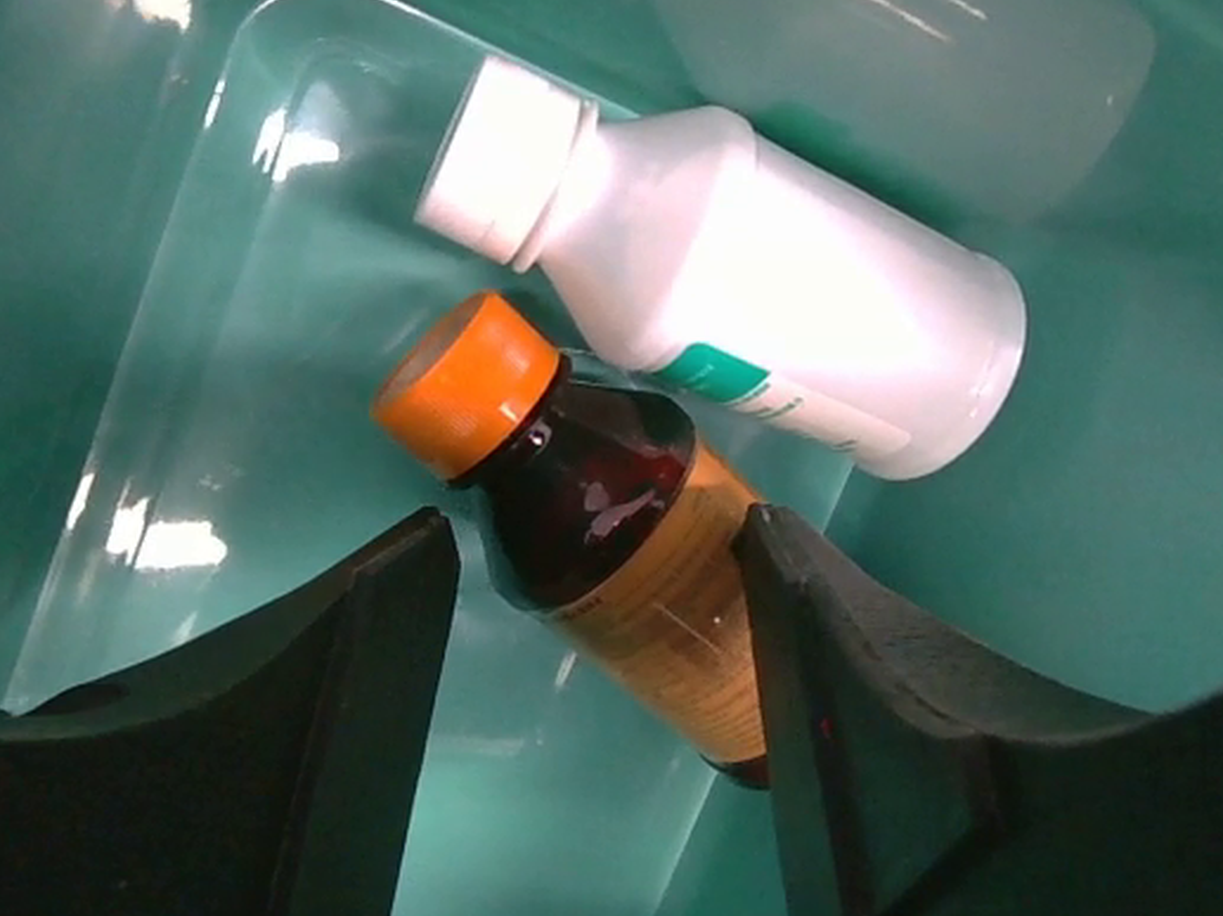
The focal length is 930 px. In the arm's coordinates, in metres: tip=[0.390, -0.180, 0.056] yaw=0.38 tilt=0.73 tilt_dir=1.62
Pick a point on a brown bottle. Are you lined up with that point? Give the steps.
Brown bottle: pixel (616, 514)
Where the gripper would land if lowered straight down: (597, 525)
Offset right in the picture ≈ 0.001 m
Offset up in the picture ≈ 0.003 m
Picture right, in the arm's axes = (cos(yaw), sin(yaw)) = (cos(0.38), sin(0.38)) = (0.929, 0.371)
Picture up, in the arm's axes = (-sin(yaw), cos(yaw)) = (-0.371, 0.929)
Move = offset right × picture right + offset up × picture up = 0.001 × (0.929, 0.371) + 0.003 × (-0.371, 0.929) = (0.000, 0.003) m
New position = tip + move = (0.390, -0.180) + (0.000, 0.003) = (0.390, -0.177) m
Length of the move = √(0.000² + 0.003²) = 0.003 m
Lined up (within 0.02 m)? 0.003 < 0.02, so yes
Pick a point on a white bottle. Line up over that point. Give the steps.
White bottle: pixel (715, 266)
Where the gripper would land if lowered straight down: (597, 525)
Offset right in the picture ≈ 0.018 m
Offset up in the picture ≈ 0.040 m
Picture right, in the arm's axes = (cos(yaw), sin(yaw)) = (cos(0.38), sin(0.38)) = (0.929, 0.371)
Picture up, in the arm's axes = (-sin(yaw), cos(yaw)) = (-0.371, 0.929)
Move = offset right × picture right + offset up × picture up = 0.018 × (0.929, 0.371) + 0.040 × (-0.371, 0.929) = (0.002, 0.044) m
New position = tip + move = (0.390, -0.180) + (0.002, 0.044) = (0.392, -0.136) m
Length of the move = √(0.002² + 0.044²) = 0.044 m
Lined up before the move (within 0.02 m)? 0.044 ≥ 0.02, so no
